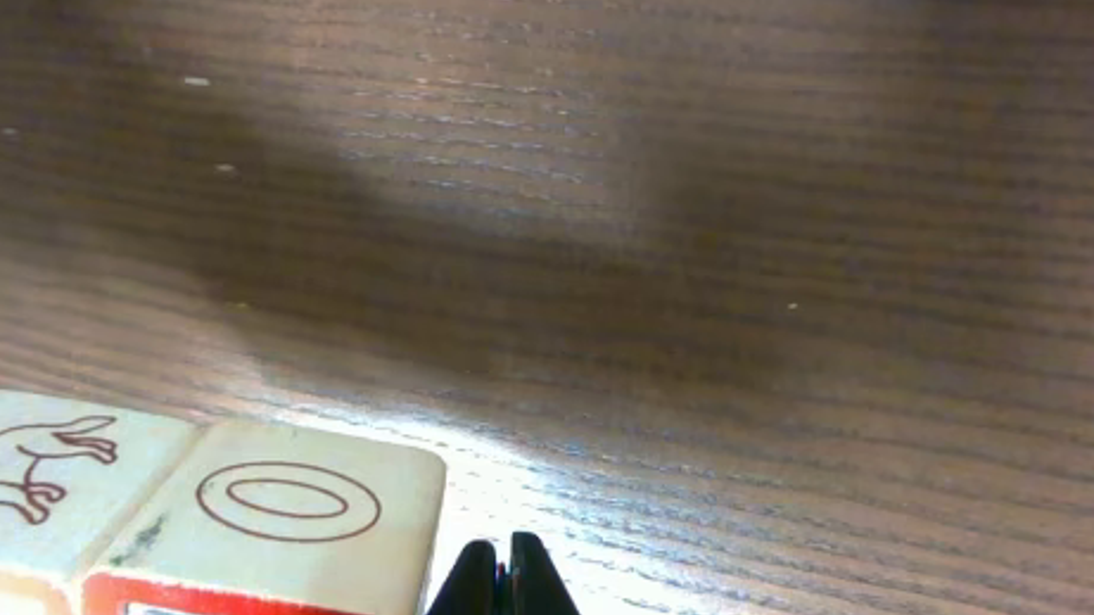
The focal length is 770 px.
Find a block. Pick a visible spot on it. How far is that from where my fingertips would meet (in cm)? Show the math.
Where the fingertips would meet: pixel (480, 602), depth ~ 9.5 cm
Block: pixel (255, 585), depth ~ 7.5 cm
Ahead = object depth - fingertip depth = 7.5 - 9.5 = -2.0 cm
Right of the fingertips ~ -2.2 cm
Down from the fingertips ~ -0.9 cm
Total distance = sqrt(ahead**2 + right**2 + down**2) = sqrt((-2.0)**2 + (-2.2)**2 + (-0.9)**2) = 3.1 cm
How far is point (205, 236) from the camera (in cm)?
14.9
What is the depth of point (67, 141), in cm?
15.4
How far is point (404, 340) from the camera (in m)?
0.142
